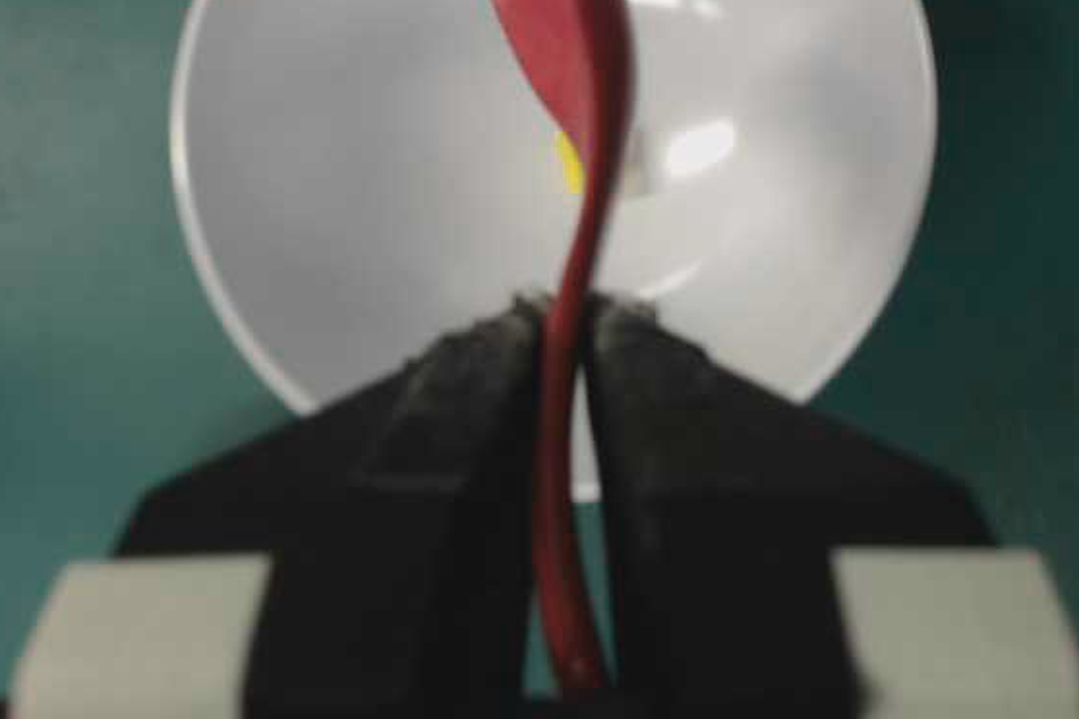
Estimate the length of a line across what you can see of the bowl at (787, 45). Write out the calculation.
True size ≈ 14.9 cm
Edges: (171, 106), (934, 86)
Apparent size = sqrt((934 - 171)^2 + (106 - 86)^2) = 763 px
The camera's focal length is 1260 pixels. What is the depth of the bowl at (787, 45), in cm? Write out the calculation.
Distance = focal length * true size / apparent size = 1260 * 14.9 / 763 = 24.6 cm
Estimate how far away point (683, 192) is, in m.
0.288
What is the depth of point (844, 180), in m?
0.253
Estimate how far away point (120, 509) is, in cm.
32.1
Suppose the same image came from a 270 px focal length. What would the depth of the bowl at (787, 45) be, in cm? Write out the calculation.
Distance = focal length * true size / apparent size = 270 * 14.9 / 763 = 5.3 cm
